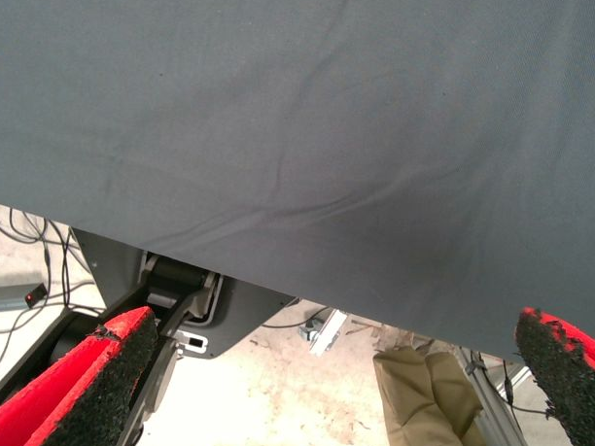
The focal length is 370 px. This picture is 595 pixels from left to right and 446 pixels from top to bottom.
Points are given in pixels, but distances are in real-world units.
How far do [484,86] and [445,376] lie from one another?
1097 mm

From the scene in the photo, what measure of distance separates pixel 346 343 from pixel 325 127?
3.891 ft

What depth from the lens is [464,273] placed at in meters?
0.295

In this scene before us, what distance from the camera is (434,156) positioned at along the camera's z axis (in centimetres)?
25.8

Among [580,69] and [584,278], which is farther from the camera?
[584,278]

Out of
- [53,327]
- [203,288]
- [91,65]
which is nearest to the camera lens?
[91,65]

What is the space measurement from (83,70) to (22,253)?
1150mm

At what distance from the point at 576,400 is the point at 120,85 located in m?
0.278

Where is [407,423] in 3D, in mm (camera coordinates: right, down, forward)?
(304, 550, 1014)

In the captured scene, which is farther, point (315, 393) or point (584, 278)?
point (315, 393)

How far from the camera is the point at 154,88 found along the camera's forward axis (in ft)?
0.815

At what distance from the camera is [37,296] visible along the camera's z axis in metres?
1.169

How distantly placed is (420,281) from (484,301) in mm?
59

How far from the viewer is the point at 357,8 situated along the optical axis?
223 millimetres

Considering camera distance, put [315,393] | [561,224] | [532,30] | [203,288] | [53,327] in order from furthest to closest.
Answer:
1. [315,393]
2. [203,288]
3. [53,327]
4. [561,224]
5. [532,30]

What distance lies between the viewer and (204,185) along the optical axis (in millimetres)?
275

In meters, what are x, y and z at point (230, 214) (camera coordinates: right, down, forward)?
(-0.050, -0.007, 0.284)

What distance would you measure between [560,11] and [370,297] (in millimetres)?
231

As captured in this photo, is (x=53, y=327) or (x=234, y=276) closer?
(x=234, y=276)

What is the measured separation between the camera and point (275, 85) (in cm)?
24.4

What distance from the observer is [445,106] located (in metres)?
0.244

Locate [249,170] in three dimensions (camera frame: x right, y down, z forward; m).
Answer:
(-0.034, -0.038, 0.269)

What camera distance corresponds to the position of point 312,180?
27.0 centimetres
